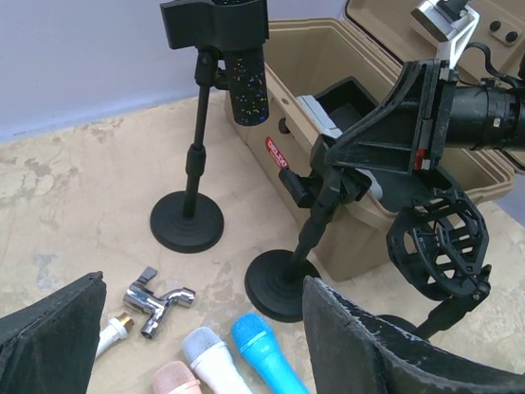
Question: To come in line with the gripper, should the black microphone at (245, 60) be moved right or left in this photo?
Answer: Left.

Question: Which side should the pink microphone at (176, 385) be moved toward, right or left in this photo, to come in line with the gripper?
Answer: Right.

